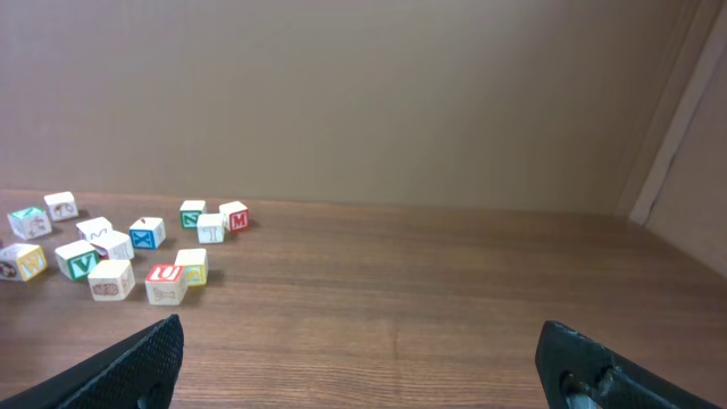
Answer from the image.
Input: In the camera's view, shifting the gripper which way, right or left, would widen the sideways gap to the pale wooden cube seen at (x=111, y=282)?
Output: Right.
Input: After a vertical flip (top swapped with bottom), which half of the image would the green-lettered cube seen at (x=76, y=256) be in, left or right?
Output: Left.
